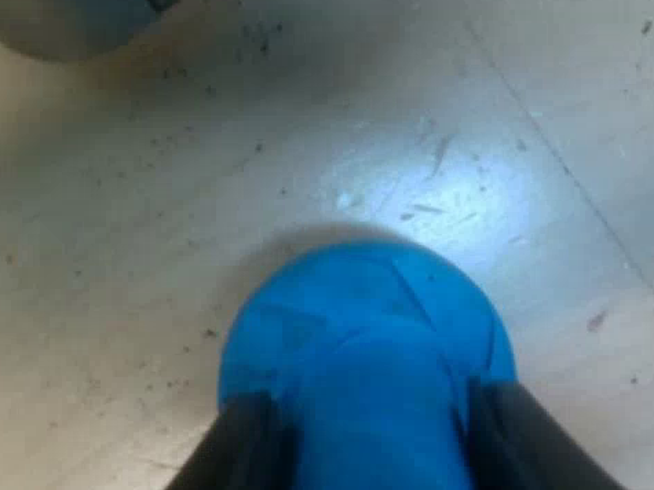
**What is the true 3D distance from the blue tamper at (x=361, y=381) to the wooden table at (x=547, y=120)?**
73 millimetres.

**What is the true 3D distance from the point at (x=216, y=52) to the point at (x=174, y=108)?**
12 millimetres.

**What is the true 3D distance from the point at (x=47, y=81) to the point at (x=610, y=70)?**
102 millimetres.

